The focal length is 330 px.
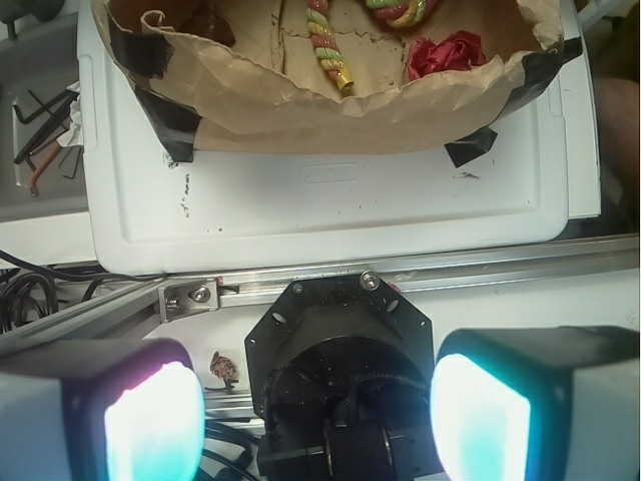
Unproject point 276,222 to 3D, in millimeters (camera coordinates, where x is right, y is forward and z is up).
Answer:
(-23, 281, 18)

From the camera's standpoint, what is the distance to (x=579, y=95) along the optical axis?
0.897ft

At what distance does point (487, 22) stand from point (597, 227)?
20.4 cm

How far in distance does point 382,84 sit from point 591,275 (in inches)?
9.86

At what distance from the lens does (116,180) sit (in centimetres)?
28.6

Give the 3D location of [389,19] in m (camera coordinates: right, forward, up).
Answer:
(0.067, 0.252, 0.178)

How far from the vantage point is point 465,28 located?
26.7cm

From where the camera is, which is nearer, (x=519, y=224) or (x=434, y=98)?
(x=434, y=98)

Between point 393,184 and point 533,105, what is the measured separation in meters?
0.14

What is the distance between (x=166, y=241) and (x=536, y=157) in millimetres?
329

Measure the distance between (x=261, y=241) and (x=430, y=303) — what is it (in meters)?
0.15

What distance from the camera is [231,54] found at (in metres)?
0.14

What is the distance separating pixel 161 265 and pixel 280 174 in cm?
13.0

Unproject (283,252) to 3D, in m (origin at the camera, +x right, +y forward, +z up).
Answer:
(-0.017, 0.281, -0.006)

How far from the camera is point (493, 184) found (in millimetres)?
275

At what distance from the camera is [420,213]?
0.28 m

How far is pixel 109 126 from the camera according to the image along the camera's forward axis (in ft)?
0.94

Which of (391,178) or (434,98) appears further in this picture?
(391,178)

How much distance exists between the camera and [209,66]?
5.87 inches

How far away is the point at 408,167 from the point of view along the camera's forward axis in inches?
10.89
